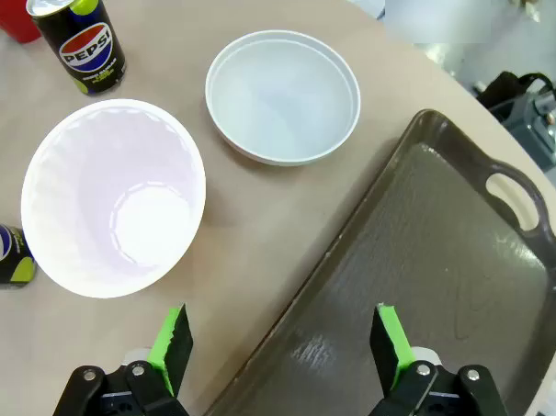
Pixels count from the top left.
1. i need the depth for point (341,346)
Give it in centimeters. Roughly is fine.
24 centimeters
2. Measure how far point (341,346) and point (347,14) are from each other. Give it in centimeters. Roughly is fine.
33 centimeters
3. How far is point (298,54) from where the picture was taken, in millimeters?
259 millimeters
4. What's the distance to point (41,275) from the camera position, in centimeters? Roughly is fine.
22 centimeters
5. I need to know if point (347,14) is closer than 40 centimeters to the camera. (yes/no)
yes
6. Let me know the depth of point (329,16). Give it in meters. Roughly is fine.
0.31 meters
